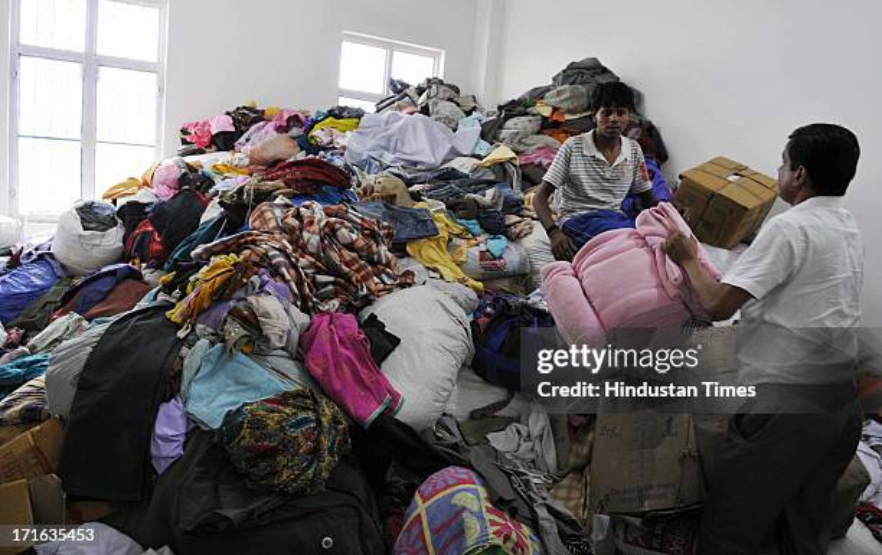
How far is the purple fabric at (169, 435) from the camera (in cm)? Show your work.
Edge pixels: (178, 397), (158, 474)
Physical size ≈ 20.6 cm
Apparent size = √((178 − 158)² + (474 − 397)²) = 80 px
Focal length ≈ 580 px
Depth = focal length × physical size ÷ apparent size = 580 × 20.6 ÷ 80 = 149.3 cm
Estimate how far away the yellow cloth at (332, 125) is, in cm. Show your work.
Edge pixels: (314, 125), (358, 125)
Physical size ≈ 36.0 cm
Apparent size = 358 − 314 = 44 px
Depth = focal length × physical size ÷ apparent size = 580 × 36.0 ÷ 44 = 474.5 cm
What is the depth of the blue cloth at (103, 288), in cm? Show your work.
Edge pixels: (60, 308), (133, 265)
Physical size ≈ 36.6 cm
Apparent size = √((133 − 60)² + (308 − 265)²) = 85 px
Depth = focal length × physical size ÷ apparent size = 580 × 36.6 ÷ 85 = 249.7 cm
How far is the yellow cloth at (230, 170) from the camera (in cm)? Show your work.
Edge pixels: (211, 169), (250, 170)
Physical size ≈ 27.2 cm
Apparent size = √((250 − 211)² + (170 − 169)²) = 39 px
Depth = focal length × physical size ÷ apparent size = 580 × 27.2 ÷ 39 = 404.5 cm
